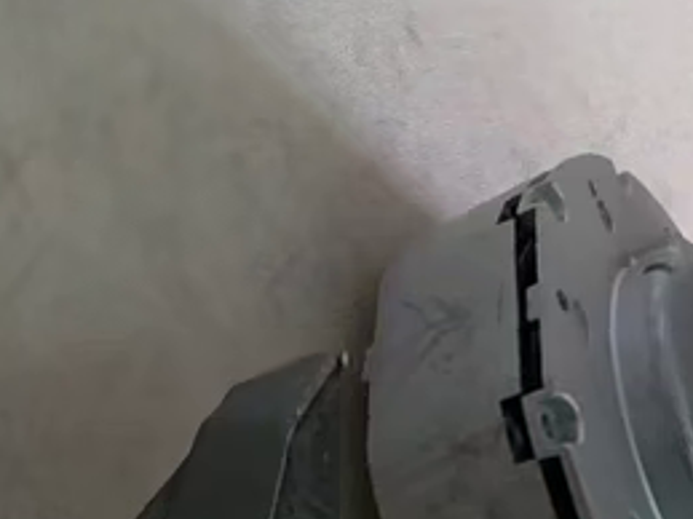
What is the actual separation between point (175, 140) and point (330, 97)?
40 mm

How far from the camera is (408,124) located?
0.18 m

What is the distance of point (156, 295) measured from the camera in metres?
0.12

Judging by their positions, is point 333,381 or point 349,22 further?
point 349,22

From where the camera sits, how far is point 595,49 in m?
0.30

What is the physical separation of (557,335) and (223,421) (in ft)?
0.15

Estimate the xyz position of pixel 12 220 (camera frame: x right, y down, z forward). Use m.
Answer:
(-0.033, -0.004, 0.108)

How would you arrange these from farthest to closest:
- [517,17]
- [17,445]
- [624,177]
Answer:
[517,17] > [624,177] > [17,445]

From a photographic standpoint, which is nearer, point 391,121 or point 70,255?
point 70,255

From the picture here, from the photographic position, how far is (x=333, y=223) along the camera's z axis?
15.2 cm

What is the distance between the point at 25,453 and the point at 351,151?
8.1 cm

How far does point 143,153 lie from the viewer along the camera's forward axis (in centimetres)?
12.6

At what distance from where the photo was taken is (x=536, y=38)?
0.26 meters

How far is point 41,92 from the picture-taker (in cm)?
11.8

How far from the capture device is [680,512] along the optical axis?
0.385 feet

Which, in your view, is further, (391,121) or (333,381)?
(391,121)

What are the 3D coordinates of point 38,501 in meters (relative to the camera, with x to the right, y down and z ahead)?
(-0.027, 0.022, 0.096)

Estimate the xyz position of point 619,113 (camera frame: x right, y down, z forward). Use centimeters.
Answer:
(7.6, -4.1, 29.0)

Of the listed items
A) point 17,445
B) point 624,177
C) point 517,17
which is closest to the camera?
point 17,445

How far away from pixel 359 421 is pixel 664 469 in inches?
1.50

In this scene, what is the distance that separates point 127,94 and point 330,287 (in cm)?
3.7

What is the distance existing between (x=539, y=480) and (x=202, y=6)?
8.1 cm

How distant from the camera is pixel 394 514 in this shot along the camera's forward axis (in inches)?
4.67
